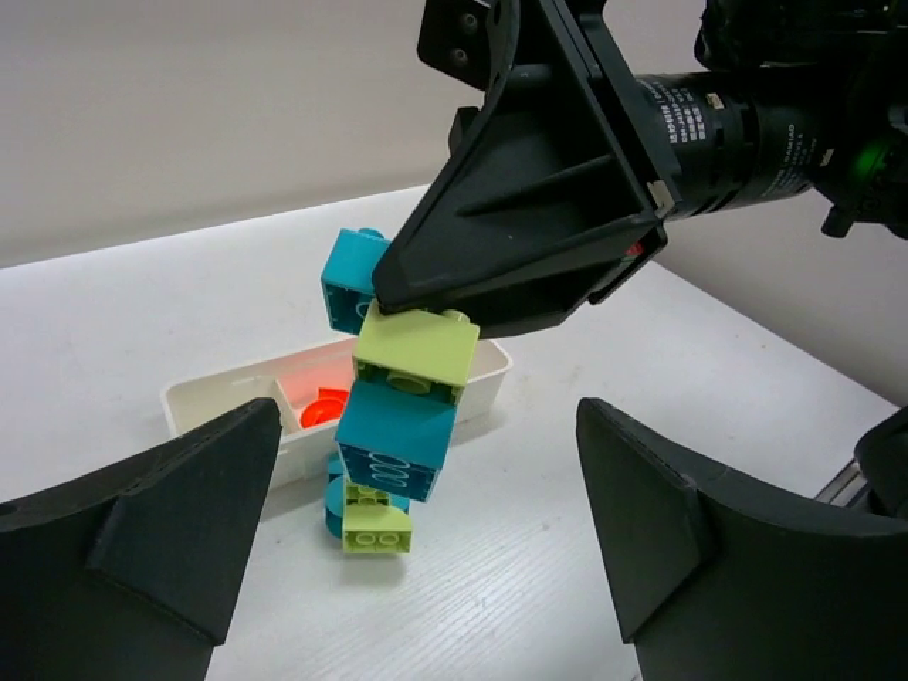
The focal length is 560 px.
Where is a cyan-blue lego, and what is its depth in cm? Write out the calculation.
Location: (358, 251)
Edges: (324, 271), (370, 284)
Size in pixels = sqrt((370 - 324)**2 + (284 - 271)**2) = 48 px
Actual size ~ 1.4 cm
Depth = focal length * actual size / size in pixels = 560 * 1.4 / 48 = 16.3 cm
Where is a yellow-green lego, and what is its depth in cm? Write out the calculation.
Location: (417, 351)
Edges: (361, 333), (470, 362)
Size in pixels = sqrt((470 - 361)**2 + (362 - 333)**2) = 113 px
Actual size ~ 3.1 cm
Depth = focal length * actual size / size in pixels = 560 * 3.1 / 113 = 15.4 cm
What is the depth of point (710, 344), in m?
0.666
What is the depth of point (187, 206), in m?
0.724
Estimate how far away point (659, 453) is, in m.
0.102
